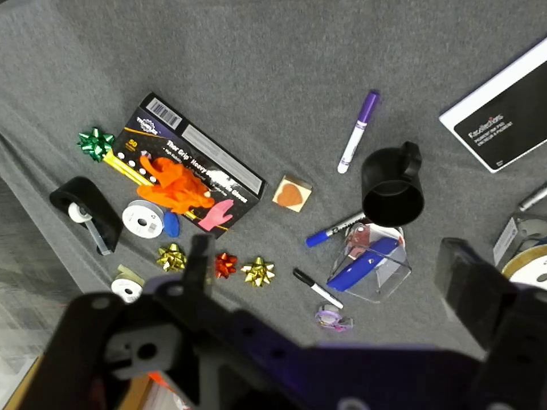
1. what depth is pixel <525, 200> at
Reply in plain English.
The camera is 67.7cm from pixel <525, 200>.
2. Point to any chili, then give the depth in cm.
The camera can't see the chili from here.
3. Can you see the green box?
No
4. Does this frame include the blue marker?
Yes
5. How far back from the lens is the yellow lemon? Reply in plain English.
I can't see the yellow lemon here.
